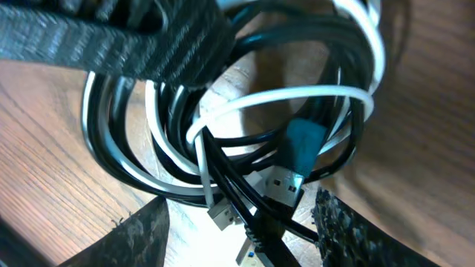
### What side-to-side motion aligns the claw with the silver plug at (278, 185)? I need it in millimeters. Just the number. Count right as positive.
+17

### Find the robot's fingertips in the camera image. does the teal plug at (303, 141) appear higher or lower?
higher

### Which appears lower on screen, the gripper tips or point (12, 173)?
the gripper tips

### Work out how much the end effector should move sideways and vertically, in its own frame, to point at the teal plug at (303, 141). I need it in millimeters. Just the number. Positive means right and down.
[+26, -30]

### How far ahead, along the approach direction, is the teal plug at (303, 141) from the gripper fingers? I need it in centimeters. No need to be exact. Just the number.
1

